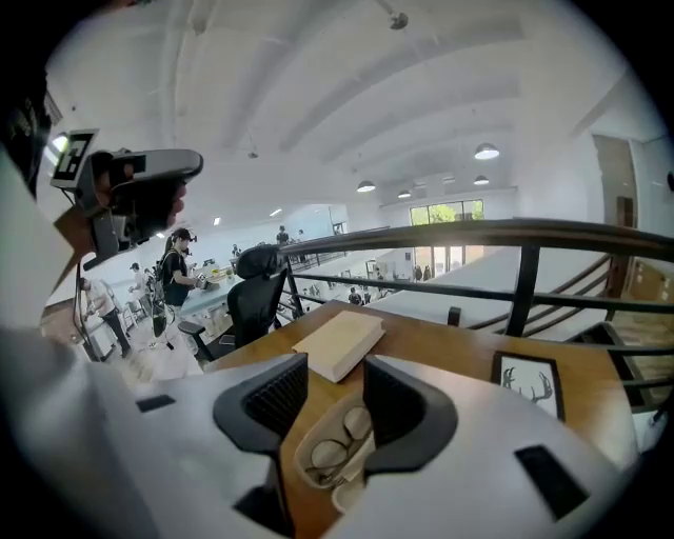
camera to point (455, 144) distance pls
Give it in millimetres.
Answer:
3155 mm
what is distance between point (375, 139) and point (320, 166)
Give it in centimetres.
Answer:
184.5 cm
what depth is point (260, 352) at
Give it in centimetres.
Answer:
44.7 cm
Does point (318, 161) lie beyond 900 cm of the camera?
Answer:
no
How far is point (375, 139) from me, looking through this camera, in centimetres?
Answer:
342.3 cm
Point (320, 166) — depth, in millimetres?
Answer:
4437 mm
